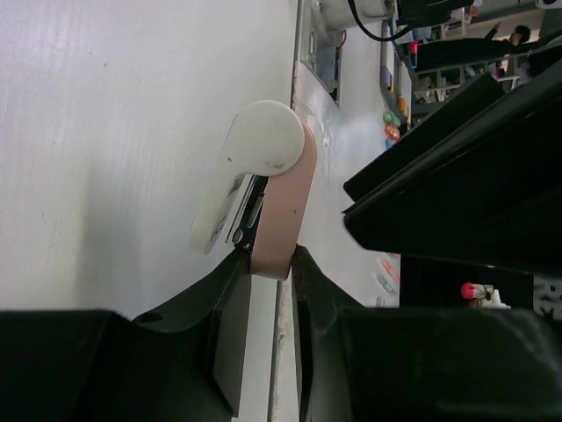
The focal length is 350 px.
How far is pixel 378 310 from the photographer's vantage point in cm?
3.4

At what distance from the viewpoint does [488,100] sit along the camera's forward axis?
13.9 cm

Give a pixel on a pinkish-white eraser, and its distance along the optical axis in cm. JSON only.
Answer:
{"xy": [283, 197], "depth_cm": 12.3}

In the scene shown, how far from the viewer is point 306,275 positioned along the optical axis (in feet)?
0.349

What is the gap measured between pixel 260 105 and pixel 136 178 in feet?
0.353

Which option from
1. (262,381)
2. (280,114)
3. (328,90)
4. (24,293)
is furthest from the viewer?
(328,90)

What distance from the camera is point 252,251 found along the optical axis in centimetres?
13.2

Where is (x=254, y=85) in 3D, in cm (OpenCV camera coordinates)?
(-2.6, -10.8, 29.6)

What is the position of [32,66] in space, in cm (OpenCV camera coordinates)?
(-10.8, -6.2, 14.6)

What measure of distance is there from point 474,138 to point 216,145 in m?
0.194

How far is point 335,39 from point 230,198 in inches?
15.24

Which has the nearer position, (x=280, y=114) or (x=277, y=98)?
(x=280, y=114)

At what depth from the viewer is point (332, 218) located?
44.8 centimetres

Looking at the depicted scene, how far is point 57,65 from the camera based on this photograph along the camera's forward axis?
0.507ft

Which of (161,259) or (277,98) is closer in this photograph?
(161,259)

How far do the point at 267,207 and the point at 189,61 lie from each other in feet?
0.505

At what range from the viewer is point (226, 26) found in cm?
26.2

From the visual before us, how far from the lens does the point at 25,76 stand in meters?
0.143
